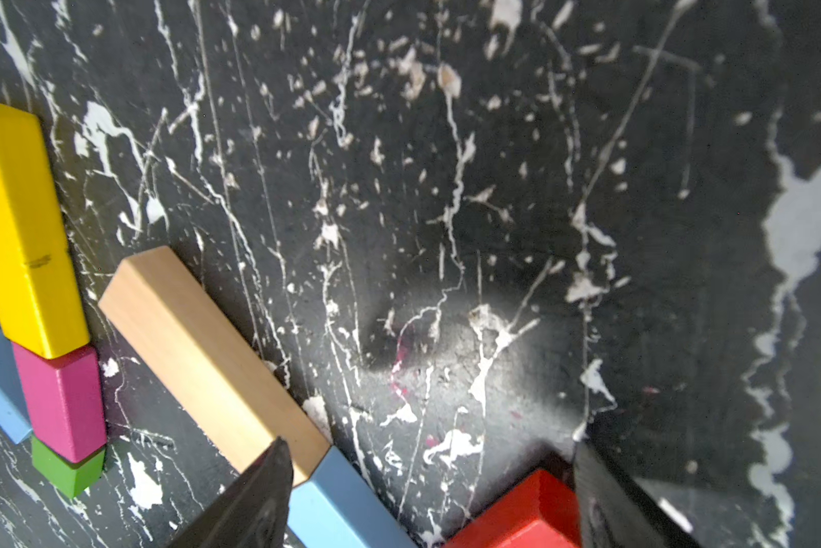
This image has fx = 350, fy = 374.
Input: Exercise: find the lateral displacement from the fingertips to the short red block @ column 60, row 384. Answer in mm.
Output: Something like 162 mm to the left.
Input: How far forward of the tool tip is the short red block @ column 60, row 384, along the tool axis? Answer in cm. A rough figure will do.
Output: The short red block @ column 60, row 384: 5 cm.
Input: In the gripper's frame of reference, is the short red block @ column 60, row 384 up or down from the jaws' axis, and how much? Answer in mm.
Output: The gripper should go 23 mm down.
